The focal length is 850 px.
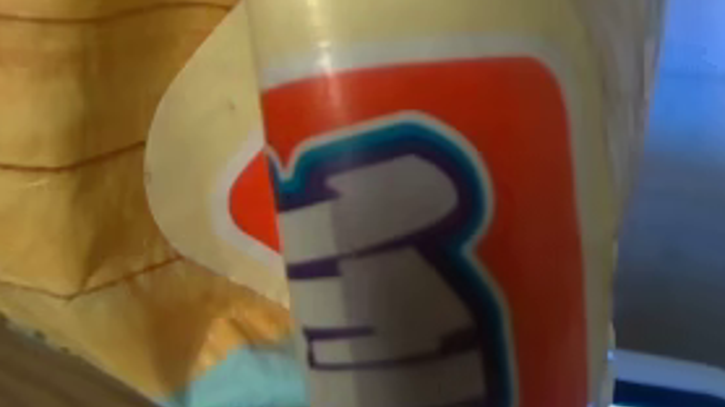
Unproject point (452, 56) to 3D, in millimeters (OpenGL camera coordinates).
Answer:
(6, 9, -53)

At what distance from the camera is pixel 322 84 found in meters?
0.05

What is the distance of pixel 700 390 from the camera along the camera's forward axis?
19.0 centimetres

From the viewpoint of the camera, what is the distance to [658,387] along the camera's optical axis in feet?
0.63

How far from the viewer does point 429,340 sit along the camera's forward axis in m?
0.06

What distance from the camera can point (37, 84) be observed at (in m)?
0.07

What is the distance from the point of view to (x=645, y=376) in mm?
194

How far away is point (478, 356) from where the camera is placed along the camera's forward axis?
57 mm

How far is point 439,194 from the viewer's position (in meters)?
0.05

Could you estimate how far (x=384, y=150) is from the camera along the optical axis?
0.175 ft
